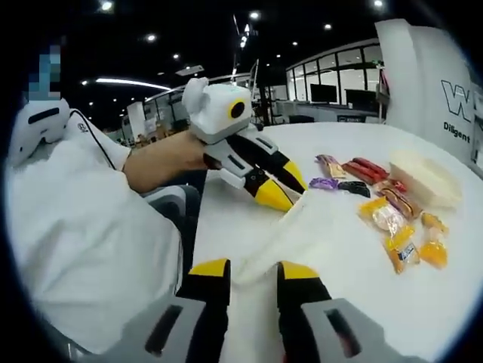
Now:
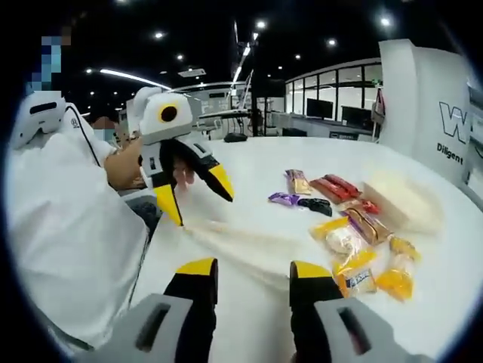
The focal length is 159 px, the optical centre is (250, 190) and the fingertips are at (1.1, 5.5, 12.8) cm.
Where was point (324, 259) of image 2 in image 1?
[374, 237]
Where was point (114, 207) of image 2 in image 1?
[140, 212]
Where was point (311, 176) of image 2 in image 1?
[340, 160]
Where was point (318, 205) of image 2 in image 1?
[356, 187]
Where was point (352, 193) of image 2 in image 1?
[382, 175]
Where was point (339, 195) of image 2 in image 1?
[372, 177]
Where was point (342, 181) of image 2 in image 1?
[369, 163]
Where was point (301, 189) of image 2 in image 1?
[336, 173]
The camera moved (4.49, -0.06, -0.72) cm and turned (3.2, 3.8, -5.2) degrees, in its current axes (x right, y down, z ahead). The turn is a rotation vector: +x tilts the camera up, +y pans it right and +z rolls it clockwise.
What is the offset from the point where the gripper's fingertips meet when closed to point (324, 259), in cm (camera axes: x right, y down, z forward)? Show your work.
Same point in image 1: (374, 237)
Lens distortion: too large to triangulate
Depth by eye ≈ 13.8 cm
Right of the camera ≈ 7.6 cm
Down from the camera ≈ 7.1 cm
From the fingertips = (right, down, depth) − fingertips = (7.6, 7.1, 13.8) − (1.1, 5.5, 12.8) = (6.5, 1.6, 1.0) cm
Would the fingertips close on that exact spot? no
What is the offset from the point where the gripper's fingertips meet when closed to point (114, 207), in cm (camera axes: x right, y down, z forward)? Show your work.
Same point in image 1: (140, 212)
Lens distortion: too large to triangulate
Depth by eye ≈ 19.8 cm
Right of the camera ≈ -23.4 cm
Down from the camera ≈ 3.0 cm
From the fingertips = (right, down, depth) − fingertips = (-23.4, 3.0, 19.8) − (1.1, 5.5, 12.8) = (-24.5, -2.5, 7.0) cm
Would the fingertips close on that exact spot? no
